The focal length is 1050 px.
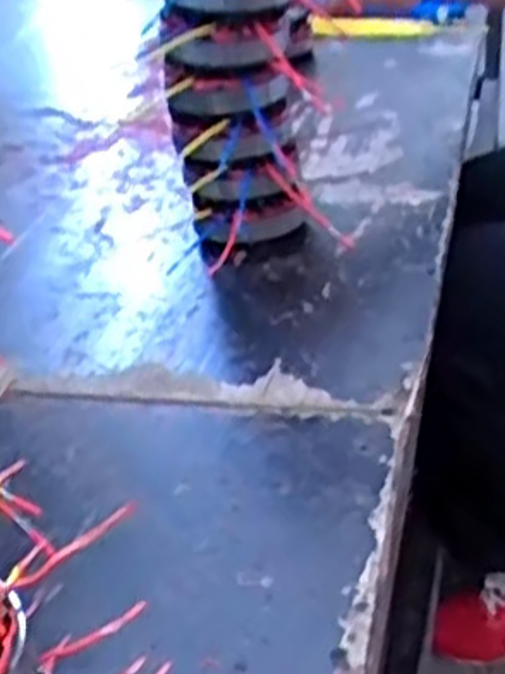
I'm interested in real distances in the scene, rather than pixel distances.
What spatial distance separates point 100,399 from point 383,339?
0.178m

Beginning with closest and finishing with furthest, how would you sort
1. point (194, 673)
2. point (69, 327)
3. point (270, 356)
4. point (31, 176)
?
1. point (194, 673)
2. point (270, 356)
3. point (69, 327)
4. point (31, 176)

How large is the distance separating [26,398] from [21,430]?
33 millimetres

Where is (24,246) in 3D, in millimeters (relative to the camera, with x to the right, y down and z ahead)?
(-175, -68, 844)

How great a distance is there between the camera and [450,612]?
1094mm

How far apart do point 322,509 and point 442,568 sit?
640 mm

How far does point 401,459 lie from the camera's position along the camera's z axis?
0.563 m

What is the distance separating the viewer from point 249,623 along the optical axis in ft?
1.535

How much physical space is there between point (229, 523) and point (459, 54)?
750 millimetres

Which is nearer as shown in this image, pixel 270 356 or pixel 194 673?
pixel 194 673

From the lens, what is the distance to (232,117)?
0.739m

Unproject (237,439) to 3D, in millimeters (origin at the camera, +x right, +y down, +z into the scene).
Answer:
(-8, 58, 591)

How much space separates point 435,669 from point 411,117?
576 millimetres

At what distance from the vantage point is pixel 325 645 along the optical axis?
447 millimetres

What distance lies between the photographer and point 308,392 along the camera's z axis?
2.023 ft

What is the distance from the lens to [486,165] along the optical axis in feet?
3.462

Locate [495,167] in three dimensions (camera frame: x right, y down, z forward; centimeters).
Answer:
(24.1, -16.7, 105.0)

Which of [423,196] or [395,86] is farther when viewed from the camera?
[395,86]

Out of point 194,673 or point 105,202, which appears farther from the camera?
point 105,202

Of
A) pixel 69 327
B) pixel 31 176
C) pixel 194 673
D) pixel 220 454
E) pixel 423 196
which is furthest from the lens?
pixel 31 176

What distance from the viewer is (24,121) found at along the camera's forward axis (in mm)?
1100

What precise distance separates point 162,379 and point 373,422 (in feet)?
0.464

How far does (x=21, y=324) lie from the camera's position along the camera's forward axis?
74.1cm
